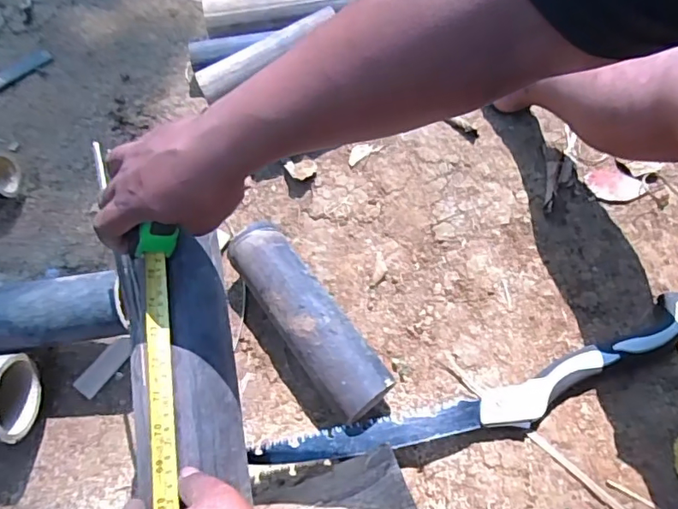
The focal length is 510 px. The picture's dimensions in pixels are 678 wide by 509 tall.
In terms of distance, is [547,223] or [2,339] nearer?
[2,339]

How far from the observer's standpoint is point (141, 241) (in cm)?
43.8

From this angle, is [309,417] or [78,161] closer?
[309,417]

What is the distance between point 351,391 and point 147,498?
234 mm

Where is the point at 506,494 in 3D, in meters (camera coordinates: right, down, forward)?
(0.185, 0.263, 0.570)

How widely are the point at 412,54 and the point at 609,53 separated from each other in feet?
0.35

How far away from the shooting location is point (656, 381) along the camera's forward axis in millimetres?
627

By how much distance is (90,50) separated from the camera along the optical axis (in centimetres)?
100.2

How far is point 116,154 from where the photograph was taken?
0.43 m

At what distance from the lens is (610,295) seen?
0.69m

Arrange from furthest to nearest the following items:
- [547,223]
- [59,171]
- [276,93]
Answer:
[59,171], [547,223], [276,93]

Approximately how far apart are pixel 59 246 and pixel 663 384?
0.83 m

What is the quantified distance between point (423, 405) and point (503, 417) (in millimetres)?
96

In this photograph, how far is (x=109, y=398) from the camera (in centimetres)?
66.2

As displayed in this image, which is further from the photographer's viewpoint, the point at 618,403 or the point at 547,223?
the point at 547,223

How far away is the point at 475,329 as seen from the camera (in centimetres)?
67.3

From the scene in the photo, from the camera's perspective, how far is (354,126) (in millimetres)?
339

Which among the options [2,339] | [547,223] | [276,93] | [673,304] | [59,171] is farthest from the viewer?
[59,171]

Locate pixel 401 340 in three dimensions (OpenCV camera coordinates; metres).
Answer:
(0.084, 0.111, 0.678)

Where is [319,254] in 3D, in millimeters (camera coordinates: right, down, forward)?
(-26, -2, 735)

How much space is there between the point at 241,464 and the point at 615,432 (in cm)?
44.0

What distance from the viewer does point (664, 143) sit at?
1.811ft

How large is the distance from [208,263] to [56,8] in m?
0.93
